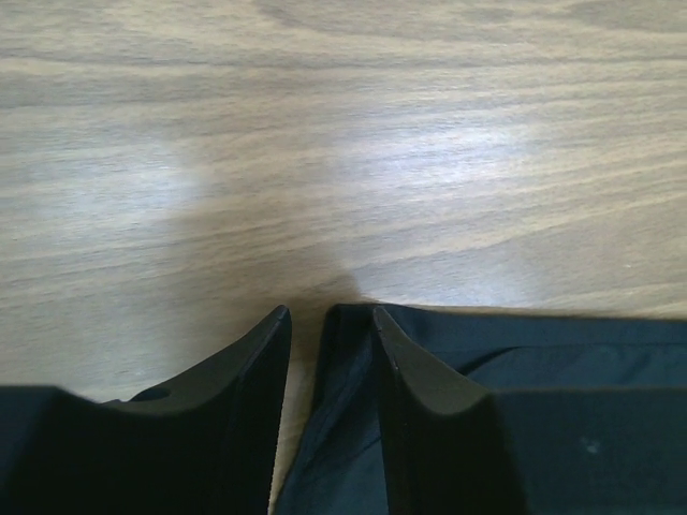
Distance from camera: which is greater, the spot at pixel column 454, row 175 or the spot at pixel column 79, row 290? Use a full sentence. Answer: Given the spot at pixel column 454, row 175 and the spot at pixel column 79, row 290, the farther one from the lens is the spot at pixel column 454, row 175.
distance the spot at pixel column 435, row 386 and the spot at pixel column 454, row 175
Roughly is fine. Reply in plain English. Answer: Straight-line distance, the spot at pixel column 435, row 386 to the spot at pixel column 454, row 175: 100 mm.
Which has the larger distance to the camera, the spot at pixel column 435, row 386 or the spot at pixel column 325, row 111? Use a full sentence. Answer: Given the spot at pixel column 435, row 386 and the spot at pixel column 325, row 111, the farther one from the lens is the spot at pixel column 325, row 111.
